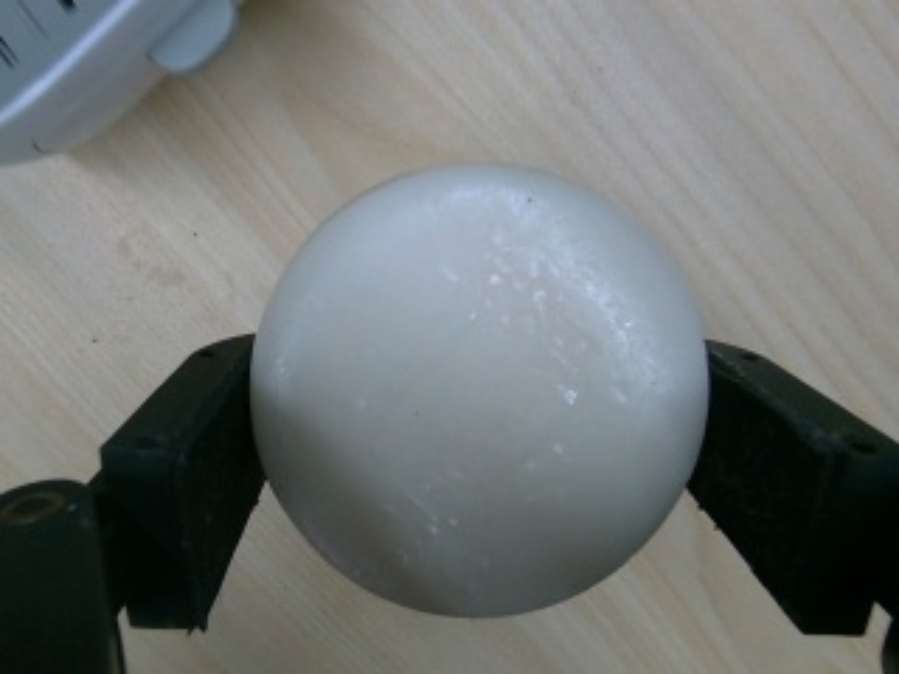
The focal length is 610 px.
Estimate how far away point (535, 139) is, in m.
0.166
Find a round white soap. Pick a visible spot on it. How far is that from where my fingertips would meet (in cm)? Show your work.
Where the fingertips would meet: at (463, 372), depth ≈ 11.2 cm
Round white soap: at (478, 377), depth ≈ 7.2 cm
Ahead = object depth - fingertip depth = 7.2 - 11.2 = -4.0 cm
Right of the fingertips ≈ -0.1 cm
Down from the fingertips ≈ -0.2 cm
Straight-line distance = sqrt(ahead^2 + right^2 + down^2) = sqrt((-4.0)^2 + (-0.1)^2 + (-0.2)^2) = 4.0 cm
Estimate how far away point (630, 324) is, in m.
0.072
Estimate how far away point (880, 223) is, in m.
0.172
